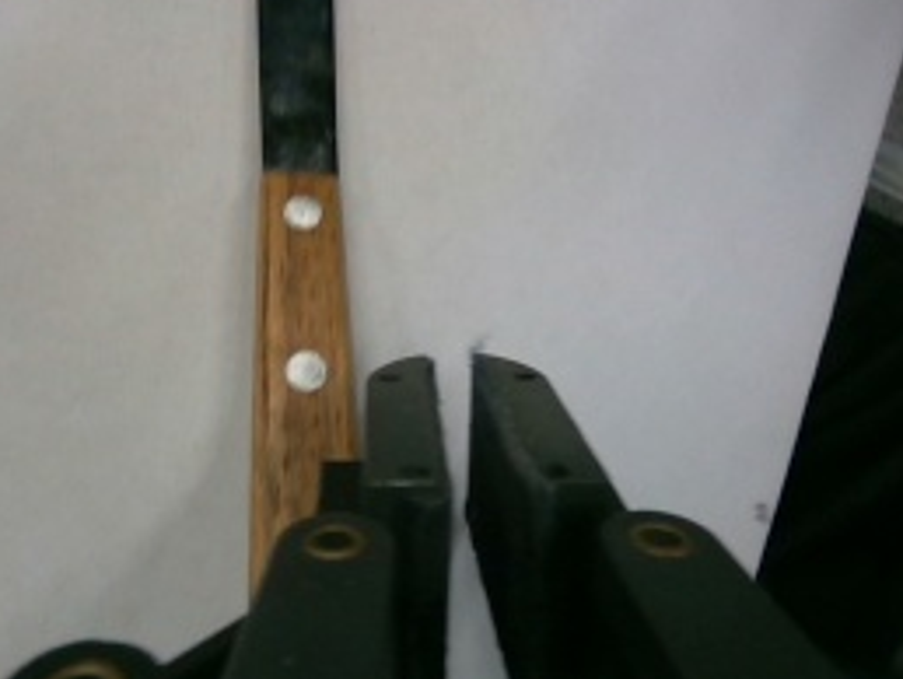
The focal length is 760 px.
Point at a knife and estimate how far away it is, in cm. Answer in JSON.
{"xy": [302, 334], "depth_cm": 10.0}
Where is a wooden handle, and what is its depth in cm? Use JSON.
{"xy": [302, 414], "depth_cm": 9.5}
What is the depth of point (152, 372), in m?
0.114
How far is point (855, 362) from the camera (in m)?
0.216
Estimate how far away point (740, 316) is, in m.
0.139
